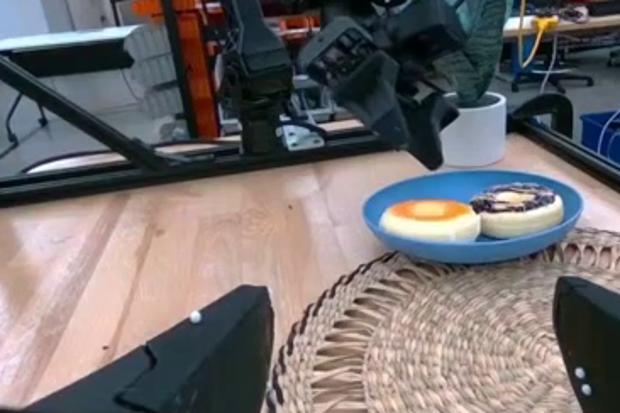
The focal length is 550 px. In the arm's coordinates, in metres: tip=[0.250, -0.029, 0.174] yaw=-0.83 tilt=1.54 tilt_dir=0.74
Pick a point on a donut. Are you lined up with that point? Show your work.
Donut: at (422, 219)
Where the gripper would land if lowered vertically: below the image
Offset right in the image ≈ 0.025 m
Offset up in the image ≈ 0.321 m
Image right, in the arm's axes = (cos(yaw), sin(yaw)) = (cos(-0.83), sin(-0.83)) = (0.675, -0.738)
Image up, in the arm's axes = (-sin(yaw), cos(yaw)) = (0.738, 0.675)
Move = offset right · image right + offset up · image up = 0.025 · (0.675, -0.738) + 0.321 · (0.738, 0.675) = (0.254, 0.198) m
Target = tip + move = (0.250, -0.029) + (0.254, 0.198) = (0.504, 0.169) m
Distance to move = √(0.254² + 0.198²) = 0.322 m
Lined up (within 0.02 m)? 0.322 ≥ 0.02, so no
